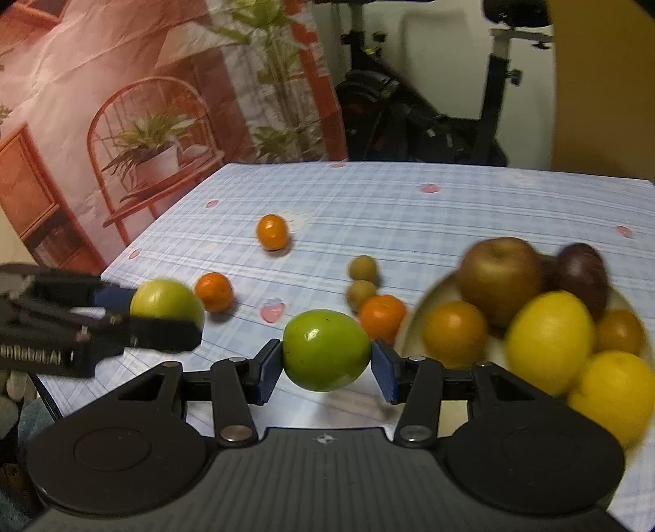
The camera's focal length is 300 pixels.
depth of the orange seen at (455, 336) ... 164 millimeters
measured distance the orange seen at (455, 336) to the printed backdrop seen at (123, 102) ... 972 millimeters
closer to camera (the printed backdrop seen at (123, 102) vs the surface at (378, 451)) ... the surface at (378, 451)
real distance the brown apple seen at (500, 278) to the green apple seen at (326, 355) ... 116 millimeters
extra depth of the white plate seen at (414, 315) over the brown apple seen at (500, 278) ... 39 millimeters
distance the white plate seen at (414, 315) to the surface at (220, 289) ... 173 millimeters
